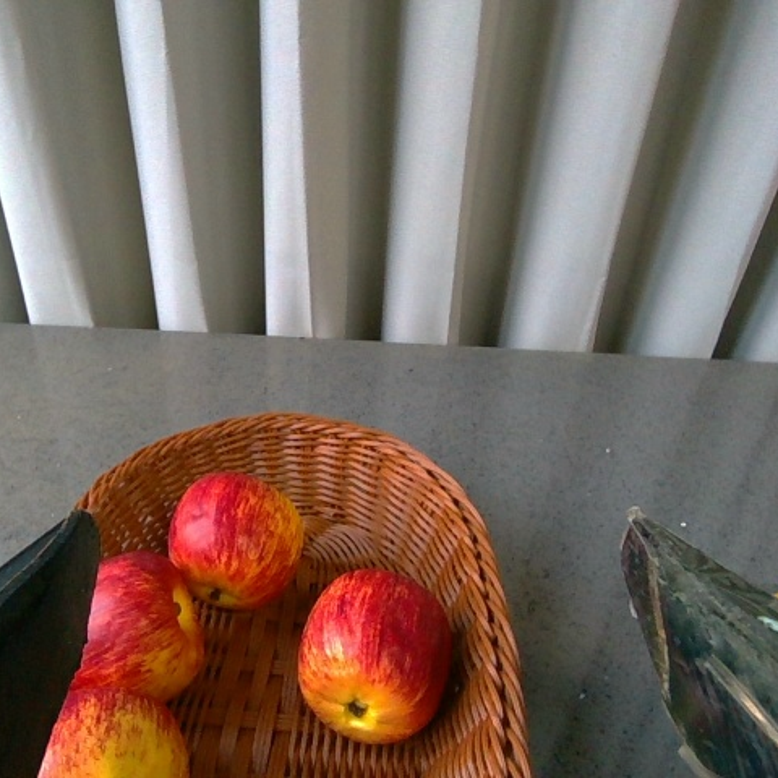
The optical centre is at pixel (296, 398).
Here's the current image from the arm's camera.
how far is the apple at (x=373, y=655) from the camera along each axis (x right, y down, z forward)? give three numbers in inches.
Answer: (1.3, 4.3, 10.7)
